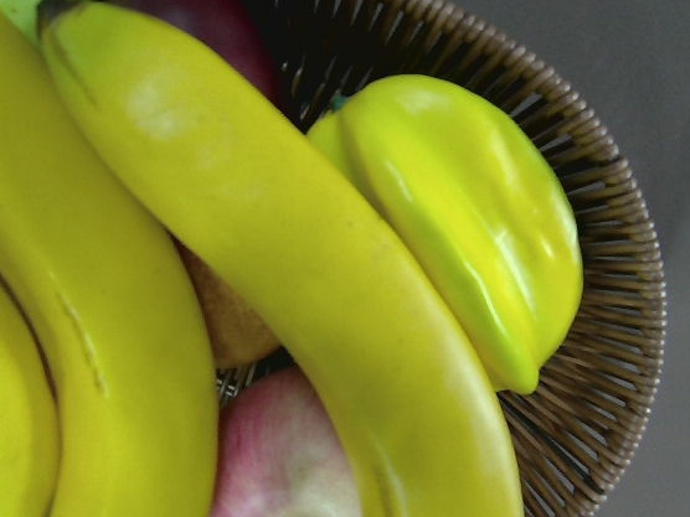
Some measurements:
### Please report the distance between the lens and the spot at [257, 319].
17.1 cm

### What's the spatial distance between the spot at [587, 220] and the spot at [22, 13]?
16.7 cm

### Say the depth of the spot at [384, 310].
12.5 cm

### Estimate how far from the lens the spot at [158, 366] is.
14.3 cm

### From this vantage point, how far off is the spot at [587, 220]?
17.2 cm

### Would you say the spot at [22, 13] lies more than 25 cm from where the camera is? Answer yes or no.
no

